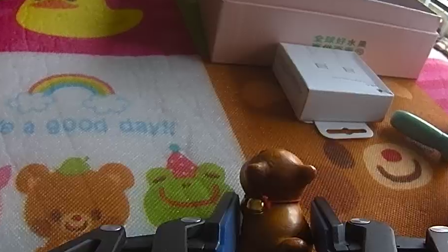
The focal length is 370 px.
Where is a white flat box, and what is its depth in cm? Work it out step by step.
Location: (331, 82)
Endpoints: (276, 79), (393, 94)
Size in the image = √((393 − 276)² + (94 − 79)²) = 118 px
True size ≈ 8.2 cm
Depth = focal length × true size / size in the image = 370 × 8.2 / 118 = 25.7 cm
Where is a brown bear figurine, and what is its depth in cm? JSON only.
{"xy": [278, 204], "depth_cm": 13.7}
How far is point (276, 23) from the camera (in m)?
0.262
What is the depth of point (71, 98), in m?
0.196
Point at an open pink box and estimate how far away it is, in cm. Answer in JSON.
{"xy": [311, 23], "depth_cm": 26.8}
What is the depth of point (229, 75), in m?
0.262
